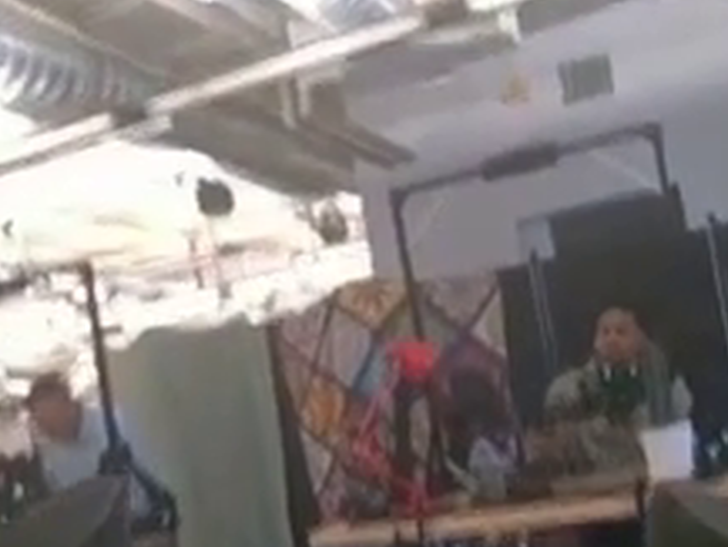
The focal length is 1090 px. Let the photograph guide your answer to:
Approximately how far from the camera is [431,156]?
4.637 meters

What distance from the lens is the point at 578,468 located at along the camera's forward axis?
2.903m

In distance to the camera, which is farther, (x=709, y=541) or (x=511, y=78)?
(x=511, y=78)

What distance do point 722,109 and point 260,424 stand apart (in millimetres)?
2230

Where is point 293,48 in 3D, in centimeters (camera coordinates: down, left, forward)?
(-84.4, 27.3, 426.7)

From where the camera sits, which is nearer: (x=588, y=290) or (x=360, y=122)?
(x=588, y=290)

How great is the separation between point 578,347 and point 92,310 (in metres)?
1.781

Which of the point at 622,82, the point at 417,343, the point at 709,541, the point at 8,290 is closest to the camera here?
the point at 709,541

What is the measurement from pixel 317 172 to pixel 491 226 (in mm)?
762

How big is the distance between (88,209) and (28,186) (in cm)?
26.7

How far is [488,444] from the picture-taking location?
3077 millimetres

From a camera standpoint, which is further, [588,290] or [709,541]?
[588,290]

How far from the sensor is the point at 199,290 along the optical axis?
439.5 centimetres

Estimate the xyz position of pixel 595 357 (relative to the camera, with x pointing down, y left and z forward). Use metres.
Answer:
(0.239, -0.645, 3.132)

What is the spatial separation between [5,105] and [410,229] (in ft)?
5.431

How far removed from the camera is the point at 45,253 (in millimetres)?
4392

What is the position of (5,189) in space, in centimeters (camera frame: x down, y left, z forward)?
(-33.9, 146.0, 445.1)

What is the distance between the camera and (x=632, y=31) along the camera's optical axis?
4.643 meters

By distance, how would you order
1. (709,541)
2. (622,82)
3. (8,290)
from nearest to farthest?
(709,541), (8,290), (622,82)

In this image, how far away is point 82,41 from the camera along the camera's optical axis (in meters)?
4.013

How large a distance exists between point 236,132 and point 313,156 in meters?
0.340

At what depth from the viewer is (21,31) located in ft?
12.264

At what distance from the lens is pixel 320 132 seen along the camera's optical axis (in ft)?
15.433
